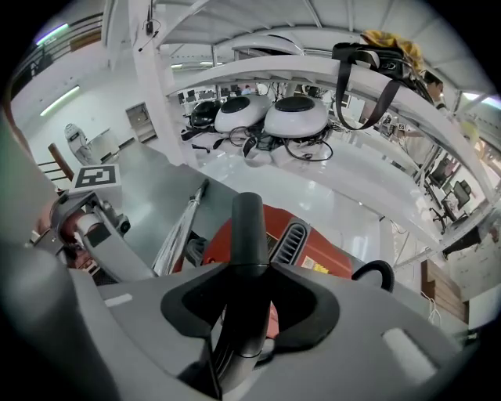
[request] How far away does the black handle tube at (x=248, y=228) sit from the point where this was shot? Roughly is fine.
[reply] around 11 centimeters
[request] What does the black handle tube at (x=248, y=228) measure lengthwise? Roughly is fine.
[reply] around 7 centimeters
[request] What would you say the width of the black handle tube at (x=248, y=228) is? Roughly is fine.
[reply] around 3 centimeters
